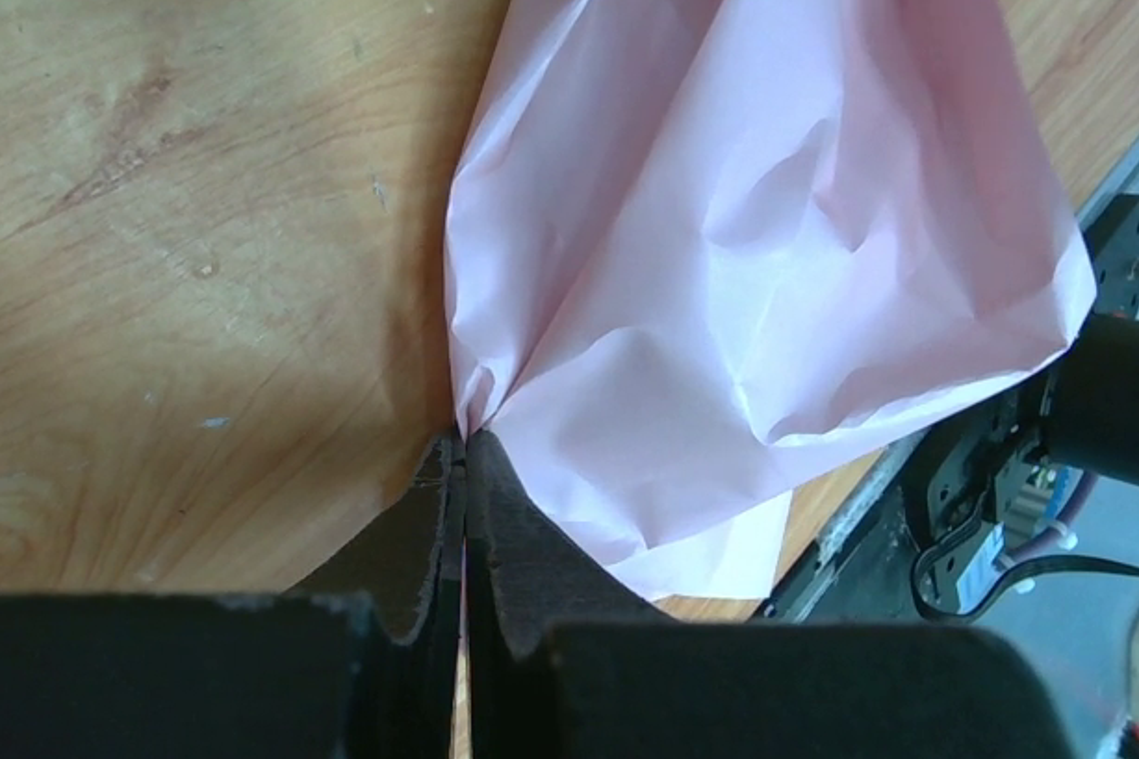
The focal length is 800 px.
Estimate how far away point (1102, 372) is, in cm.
29.4
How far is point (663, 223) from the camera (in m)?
0.131
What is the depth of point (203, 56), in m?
0.112
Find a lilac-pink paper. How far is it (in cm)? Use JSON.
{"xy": [765, 249], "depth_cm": 13.7}
